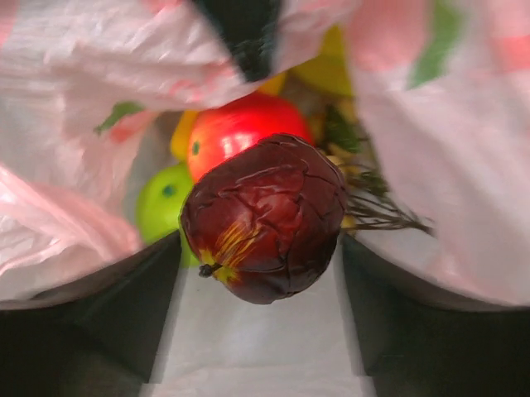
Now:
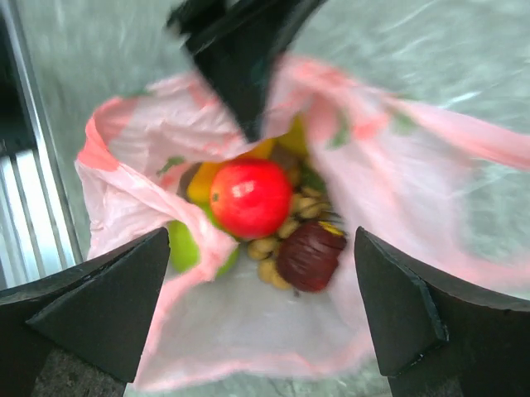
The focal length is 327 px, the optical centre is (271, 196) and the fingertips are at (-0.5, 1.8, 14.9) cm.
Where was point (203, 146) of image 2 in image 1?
[168, 88]
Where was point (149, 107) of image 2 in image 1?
[45, 11]
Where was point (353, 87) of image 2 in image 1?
out of view
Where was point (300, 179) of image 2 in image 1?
[326, 132]
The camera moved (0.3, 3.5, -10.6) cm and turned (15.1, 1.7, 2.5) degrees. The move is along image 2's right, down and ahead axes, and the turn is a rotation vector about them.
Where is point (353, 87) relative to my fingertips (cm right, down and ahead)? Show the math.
In image 1: out of view, so can't triangulate
Depth ~ 21.1 cm
Right of the camera = (x - centre x) * depth / focal length = (353 - 271) * 21.1 / 327 = 5.3 cm
Down from the camera = (y - centre y) * depth / focal length = (87 - 196) * 21.1 / 327 = -7.0 cm
Offset = (right, down, depth) - fingertips = (5.3, -7.0, 21.1) - (-0.5, 1.8, 14.9) = (5.8, -8.8, 6.2) cm
Would the fingertips close on that exact spot? no
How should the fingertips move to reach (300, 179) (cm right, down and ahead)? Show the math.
In image 1: (326, 132)
Lens distortion: small
With the camera's turn undone = (326, 132) rotated by (-15.1, -1.7, -2.5) degrees = (314, 217)
Parallax in y = 217 - 179 = 38 px
Pixels from centre = 217 - 196 = 21 px
Depth = (focal length * move down - pixels from centre * move ahead) / parallax = (327 * 3.5 - 21 * (-10.6)) / 38 = (1144.5 - (-222.6)) / 38 = 1367.1 / 38 = 36.0 cm
Right of the camera = (x - centre x) * depth / focal length = (300 - 271) * 36.0 / 327 = 3.2 cm
Down from the camera = (y - centre y) * depth / focal length = (179 - 196) * 36.0 / 327 = -1.9 cm
Offset = (right, down, depth) - fingertips = (3.2, -1.9, 36.0) - (-0.5, 1.8, 14.9) = (3.7, -3.7, 21.1) cm
Would the fingertips close on that exact spot? no
